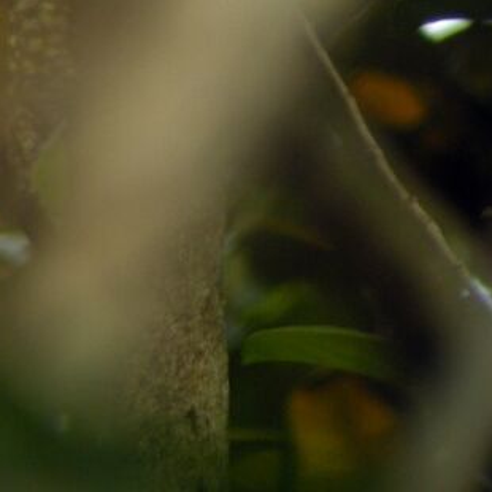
A grasp on the yellow leaf @ (338, 427) requires a jaw opening of about three centimetres.
